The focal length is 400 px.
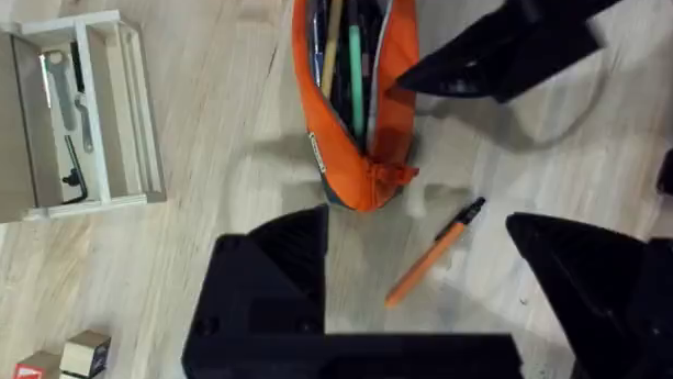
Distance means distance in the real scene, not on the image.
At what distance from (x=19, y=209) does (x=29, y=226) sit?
0.264 feet

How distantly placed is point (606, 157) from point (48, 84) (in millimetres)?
575

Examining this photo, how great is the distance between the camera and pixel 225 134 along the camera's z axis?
41.5cm

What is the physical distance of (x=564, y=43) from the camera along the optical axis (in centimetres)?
21.3

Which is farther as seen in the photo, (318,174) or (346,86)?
(318,174)

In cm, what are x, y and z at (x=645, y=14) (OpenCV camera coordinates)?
(31.0, -17.5, 41.0)

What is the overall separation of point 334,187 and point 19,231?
0.343 meters

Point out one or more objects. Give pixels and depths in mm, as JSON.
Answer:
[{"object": "green pen", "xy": [355, 76], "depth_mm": 371}]

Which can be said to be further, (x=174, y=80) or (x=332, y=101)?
(x=174, y=80)

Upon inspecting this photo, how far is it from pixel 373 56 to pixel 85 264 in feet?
1.205

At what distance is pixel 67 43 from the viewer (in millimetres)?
404

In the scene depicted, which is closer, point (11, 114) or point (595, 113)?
point (11, 114)

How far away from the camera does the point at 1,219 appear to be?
1.104 feet

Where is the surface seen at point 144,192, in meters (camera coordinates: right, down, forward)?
(-0.183, 0.003, 0.376)

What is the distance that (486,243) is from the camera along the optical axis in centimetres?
41.3

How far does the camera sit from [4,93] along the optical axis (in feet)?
1.176

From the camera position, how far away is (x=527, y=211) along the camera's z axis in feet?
1.352

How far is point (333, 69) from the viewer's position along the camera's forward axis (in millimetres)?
375
